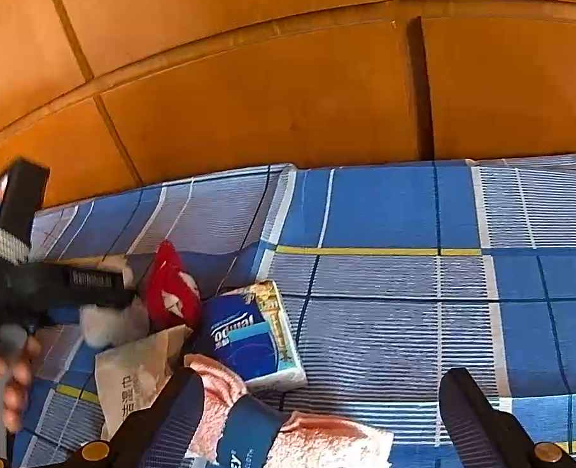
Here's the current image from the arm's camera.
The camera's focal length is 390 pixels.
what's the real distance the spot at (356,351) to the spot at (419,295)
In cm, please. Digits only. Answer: 6.0
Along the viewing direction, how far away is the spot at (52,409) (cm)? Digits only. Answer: 25.1
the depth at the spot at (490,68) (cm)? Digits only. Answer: 30.8
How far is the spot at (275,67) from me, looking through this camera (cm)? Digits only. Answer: 37.0
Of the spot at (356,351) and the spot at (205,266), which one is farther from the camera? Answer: spot at (205,266)
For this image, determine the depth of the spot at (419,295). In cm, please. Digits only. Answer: 25.1
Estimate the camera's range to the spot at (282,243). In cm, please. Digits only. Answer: 32.1
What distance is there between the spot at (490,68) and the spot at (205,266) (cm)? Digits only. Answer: 32.0
